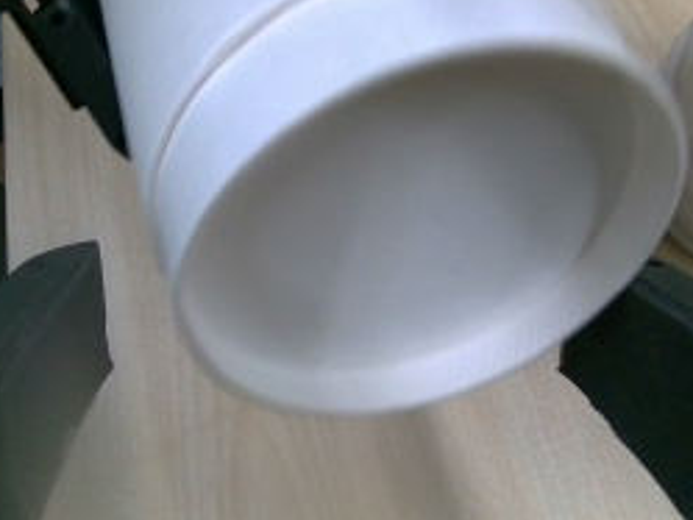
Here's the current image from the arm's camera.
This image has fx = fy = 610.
What distance separates the spot at pixel column 616, row 354 from the camera? -> ~3.5 in.
Could you check if the spot at pixel column 644, row 173 is closer to the camera than 1.5 in? True or false? -> False.
Work out how far the spot at pixel column 57, row 59 is from the camera's viewpoint. -> ~4.0 in.
Find the depth of the spot at pixel column 485, row 40. -> ~2.0 in.
